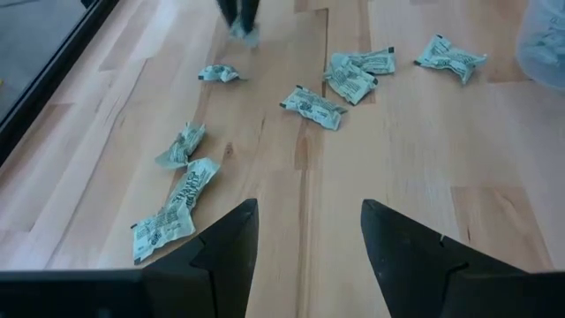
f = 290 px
Who's farther from the camera here, point (454, 39) or point (82, 23)? Reply in plain English.
Answer: Given point (454, 39) and point (82, 23), the farther one from the lens is point (82, 23).
I'd like the distance from the camera to point (394, 88). Reply in plain English.
Answer: In camera coordinates, point (394, 88) has a depth of 9.8 inches.
How long would a straight line from point (170, 249) to point (82, 23) be? Reply in plain English.
Answer: Point (170, 249) and point (82, 23) sit about 16.3 inches from each other.
Which is the closer of the two, point (291, 281) or point (238, 162)? Reply in plain English.
Answer: Weighing point (291, 281) against point (238, 162) for camera distance, the nearer is point (291, 281).
How far away does point (453, 53) sit from the point where this was shot? Reply in plain English.
Answer: From the viewpoint of this photo, point (453, 53) is 9.6 inches away.
At what distance from the camera does point (170, 249) appear? Reply in plain English.
Answer: Measured from the camera, point (170, 249) is 8.5 inches away.
Taking depth into account, what's the distance between point (291, 281) and point (394, 88)? Reply in plain English.
Answer: The distance from point (291, 281) to point (394, 88) is 7.0 inches.
